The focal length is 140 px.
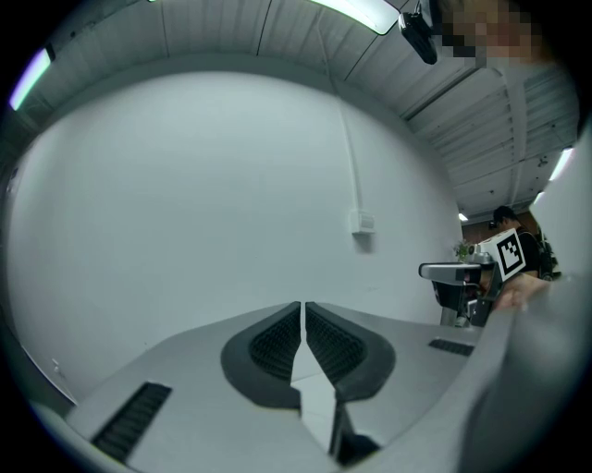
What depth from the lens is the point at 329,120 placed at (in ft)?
1.917

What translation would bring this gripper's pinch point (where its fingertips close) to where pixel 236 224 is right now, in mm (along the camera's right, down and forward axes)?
(-188, -86, 282)

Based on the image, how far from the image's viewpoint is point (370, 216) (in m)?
0.502

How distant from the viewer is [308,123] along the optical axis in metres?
0.536

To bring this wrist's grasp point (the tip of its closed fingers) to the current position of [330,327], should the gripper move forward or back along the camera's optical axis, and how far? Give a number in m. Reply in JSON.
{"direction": "back", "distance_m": 0.035}

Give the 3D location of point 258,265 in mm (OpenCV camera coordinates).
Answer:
(-114, 87, 398)

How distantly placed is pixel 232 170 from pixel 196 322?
18.98 inches

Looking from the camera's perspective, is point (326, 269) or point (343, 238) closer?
point (326, 269)

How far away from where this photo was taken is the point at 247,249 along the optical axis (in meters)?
0.394

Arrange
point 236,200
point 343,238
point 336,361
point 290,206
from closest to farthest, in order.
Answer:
point 336,361 → point 236,200 → point 290,206 → point 343,238

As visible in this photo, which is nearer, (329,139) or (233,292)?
(233,292)

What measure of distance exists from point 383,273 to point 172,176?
34.71 inches

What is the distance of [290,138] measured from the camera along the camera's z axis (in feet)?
1.618

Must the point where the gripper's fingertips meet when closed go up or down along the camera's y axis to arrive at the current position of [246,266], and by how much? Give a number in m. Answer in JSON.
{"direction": "down", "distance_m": 0.035}

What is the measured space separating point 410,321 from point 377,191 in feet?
2.307

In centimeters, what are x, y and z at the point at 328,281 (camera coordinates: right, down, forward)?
(10.8, 15.6, 46.1)

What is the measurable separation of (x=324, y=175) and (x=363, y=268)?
40.1 centimetres

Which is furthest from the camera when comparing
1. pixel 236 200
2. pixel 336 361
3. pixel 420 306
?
pixel 420 306

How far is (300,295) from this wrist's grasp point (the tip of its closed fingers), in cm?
34.1

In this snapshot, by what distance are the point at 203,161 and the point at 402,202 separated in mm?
957

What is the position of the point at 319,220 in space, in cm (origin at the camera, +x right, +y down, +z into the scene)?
(7.7, -5.5, 48.1)

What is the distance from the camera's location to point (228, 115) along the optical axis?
0.422 m

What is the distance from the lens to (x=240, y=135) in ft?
1.409

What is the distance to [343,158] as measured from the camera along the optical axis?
56.5 cm

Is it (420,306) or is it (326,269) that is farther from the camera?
(420,306)

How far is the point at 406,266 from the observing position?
0.612m

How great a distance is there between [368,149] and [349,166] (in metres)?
0.239
